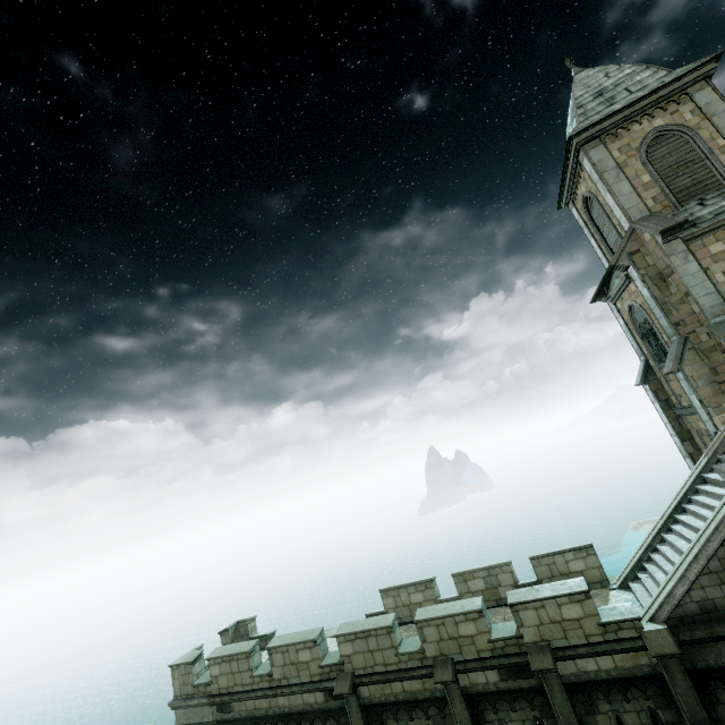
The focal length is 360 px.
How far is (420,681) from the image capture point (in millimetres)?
11195

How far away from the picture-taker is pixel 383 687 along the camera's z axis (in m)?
11.6

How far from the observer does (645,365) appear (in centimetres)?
1753

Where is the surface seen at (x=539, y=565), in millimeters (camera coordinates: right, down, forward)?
(6514, 7472, 13320)

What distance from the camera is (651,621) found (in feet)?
31.4

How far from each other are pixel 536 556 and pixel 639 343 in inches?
457

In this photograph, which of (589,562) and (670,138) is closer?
(589,562)

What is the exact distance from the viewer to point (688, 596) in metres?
9.27

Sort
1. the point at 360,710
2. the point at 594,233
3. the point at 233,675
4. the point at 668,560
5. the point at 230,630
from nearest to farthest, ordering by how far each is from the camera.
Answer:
the point at 668,560 → the point at 360,710 → the point at 233,675 → the point at 230,630 → the point at 594,233

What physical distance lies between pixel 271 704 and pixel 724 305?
21.5m

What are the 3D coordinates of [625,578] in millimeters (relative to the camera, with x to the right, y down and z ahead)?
(8804, 7214, 12117)

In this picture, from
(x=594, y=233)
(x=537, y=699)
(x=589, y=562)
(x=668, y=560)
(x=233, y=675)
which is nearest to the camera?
(x=537, y=699)

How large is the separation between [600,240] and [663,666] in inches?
690

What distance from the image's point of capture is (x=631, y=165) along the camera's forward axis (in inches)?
612

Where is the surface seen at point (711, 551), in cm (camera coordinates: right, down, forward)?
(893, 482, 927)

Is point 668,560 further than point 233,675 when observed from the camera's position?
No

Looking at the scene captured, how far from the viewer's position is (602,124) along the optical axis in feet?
52.6

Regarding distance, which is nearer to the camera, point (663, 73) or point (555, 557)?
point (555, 557)

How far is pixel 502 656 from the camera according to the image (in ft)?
34.1

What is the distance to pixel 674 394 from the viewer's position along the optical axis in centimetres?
1631

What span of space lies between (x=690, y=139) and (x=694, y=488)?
1390cm

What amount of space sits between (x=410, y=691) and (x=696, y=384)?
14571 millimetres

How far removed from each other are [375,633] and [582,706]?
594 cm
